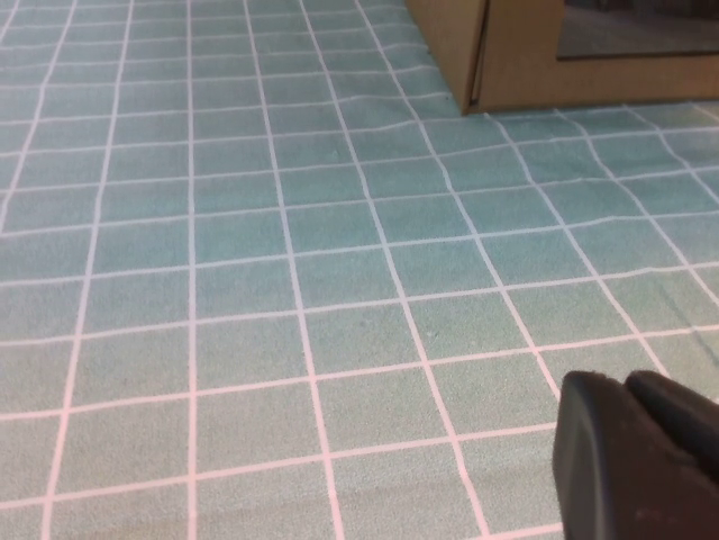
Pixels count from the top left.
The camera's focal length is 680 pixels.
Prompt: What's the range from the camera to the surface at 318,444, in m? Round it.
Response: From the viewpoint of this photo, the surface at 318,444 is 0.24 meters away.

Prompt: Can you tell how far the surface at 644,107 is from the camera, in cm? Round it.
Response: The surface at 644,107 lies at roughly 43 centimeters from the camera.

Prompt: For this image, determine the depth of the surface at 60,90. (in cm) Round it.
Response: The z-distance from the camera to the surface at 60,90 is 44 centimeters.

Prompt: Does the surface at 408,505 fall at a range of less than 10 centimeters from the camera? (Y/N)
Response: N

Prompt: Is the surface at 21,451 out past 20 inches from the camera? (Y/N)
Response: N

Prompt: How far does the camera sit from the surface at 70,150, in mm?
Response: The depth of the surface at 70,150 is 385 millimeters.

